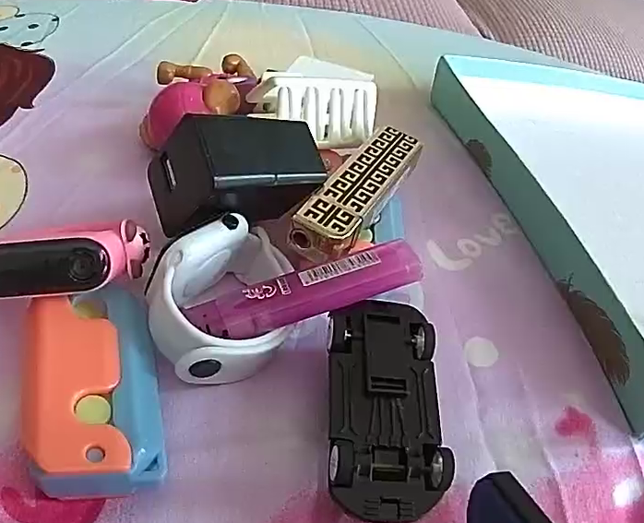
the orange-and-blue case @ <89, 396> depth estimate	14.7 centimeters
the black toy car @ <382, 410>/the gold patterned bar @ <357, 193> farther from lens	The gold patterned bar
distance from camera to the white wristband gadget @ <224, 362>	16.6 centimeters
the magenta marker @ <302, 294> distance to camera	17.6 centimeters
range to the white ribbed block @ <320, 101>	23.4 centimeters
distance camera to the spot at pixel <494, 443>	18.0 centimeters
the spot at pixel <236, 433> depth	16.6 centimeters
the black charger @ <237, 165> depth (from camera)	17.7 centimeters
